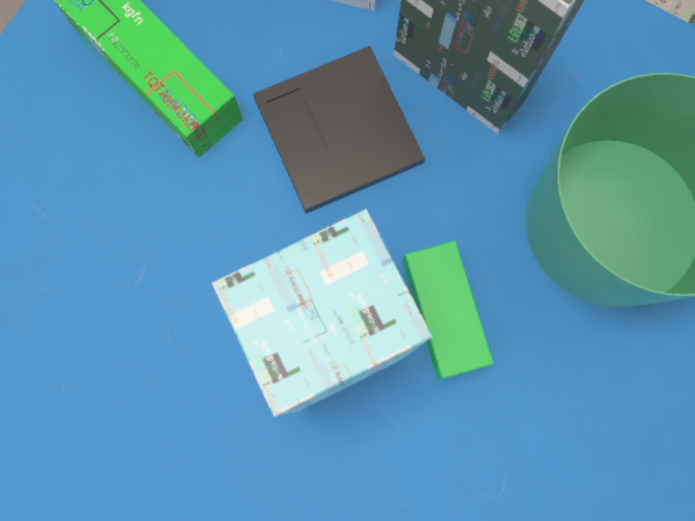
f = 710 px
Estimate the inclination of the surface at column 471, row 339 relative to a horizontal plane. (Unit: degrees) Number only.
0

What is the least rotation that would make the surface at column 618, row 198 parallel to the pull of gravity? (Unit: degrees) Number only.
90

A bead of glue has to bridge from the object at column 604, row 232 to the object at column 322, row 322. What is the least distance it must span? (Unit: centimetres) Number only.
11.9

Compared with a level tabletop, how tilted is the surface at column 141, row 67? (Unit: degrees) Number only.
0

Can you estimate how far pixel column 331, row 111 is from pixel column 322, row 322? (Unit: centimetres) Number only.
25.7

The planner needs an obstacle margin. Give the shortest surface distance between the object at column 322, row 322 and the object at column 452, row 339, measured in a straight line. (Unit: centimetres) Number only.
2.1

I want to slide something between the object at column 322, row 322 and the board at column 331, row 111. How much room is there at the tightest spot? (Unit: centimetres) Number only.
6.1

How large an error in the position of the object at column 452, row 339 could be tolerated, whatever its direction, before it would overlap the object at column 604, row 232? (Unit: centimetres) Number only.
5.7

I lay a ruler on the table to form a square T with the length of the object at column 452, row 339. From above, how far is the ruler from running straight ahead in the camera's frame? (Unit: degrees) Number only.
75

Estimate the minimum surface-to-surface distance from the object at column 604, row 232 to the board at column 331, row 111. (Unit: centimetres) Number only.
8.4

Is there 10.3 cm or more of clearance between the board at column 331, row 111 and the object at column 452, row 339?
no

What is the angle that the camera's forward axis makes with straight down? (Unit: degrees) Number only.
11

